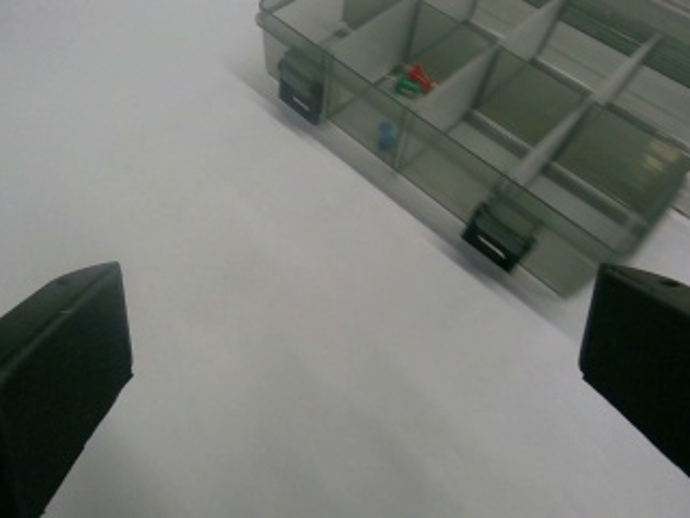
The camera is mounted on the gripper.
Q1. From the camera's point of view, is point x=231, y=491 or the box at pixel x=522, y=119 farther away?
A1. The box at pixel x=522, y=119

Q2. How far does point x=352, y=147 lie from the point of view of this shot?
A2. Approximately 23.7 cm

Q3. If I'm looking through this camera, how far away is point x=475, y=322?
A3. Approximately 19.8 cm

